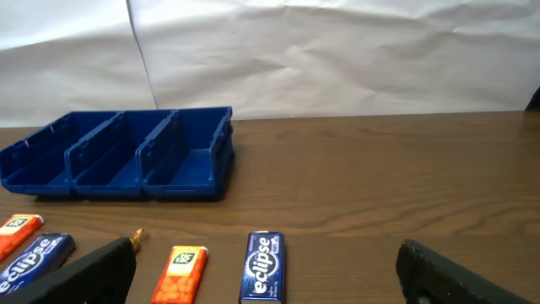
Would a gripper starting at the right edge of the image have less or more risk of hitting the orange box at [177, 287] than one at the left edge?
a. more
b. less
b. less
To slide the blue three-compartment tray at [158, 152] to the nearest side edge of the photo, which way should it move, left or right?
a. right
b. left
b. left
